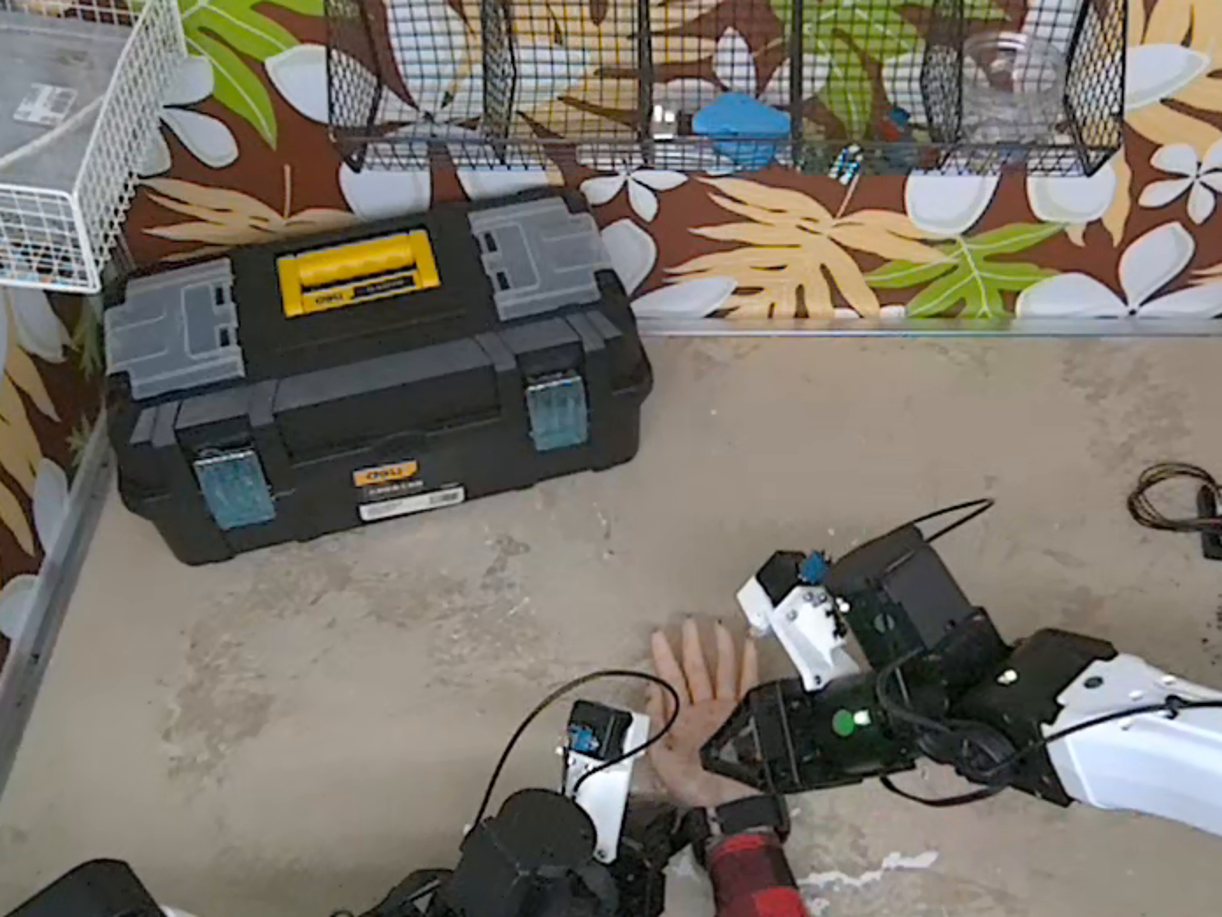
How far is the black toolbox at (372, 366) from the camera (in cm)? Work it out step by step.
Real size ≈ 24.4 cm
Endpoints: (343, 220), (401, 511)
Size in the image = √((401 − 343)² + (511 − 220)²) = 297 px
Focal length ≈ 1290 px
Distance from the camera = focal length × real size ÷ size in the image = 1290 × 24.4 ÷ 297 = 106.0 cm
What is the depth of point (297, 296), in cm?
100.6
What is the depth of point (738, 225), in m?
1.172
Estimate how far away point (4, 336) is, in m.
1.055
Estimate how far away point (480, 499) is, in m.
1.096
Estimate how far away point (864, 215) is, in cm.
117.3
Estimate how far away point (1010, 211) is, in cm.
117.0
